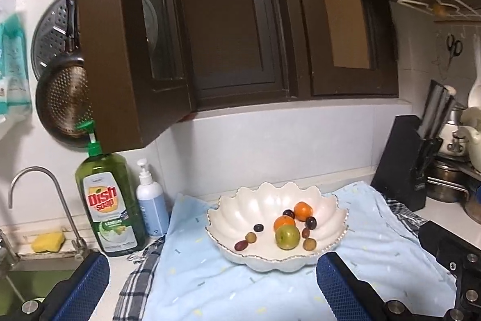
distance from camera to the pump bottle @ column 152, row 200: 52.9 cm
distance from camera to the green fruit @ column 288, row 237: 45.1 cm
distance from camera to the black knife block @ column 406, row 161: 47.3 cm
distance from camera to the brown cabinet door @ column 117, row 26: 22.0 cm
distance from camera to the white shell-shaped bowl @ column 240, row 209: 58.5 cm
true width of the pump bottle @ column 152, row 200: 6.0 cm
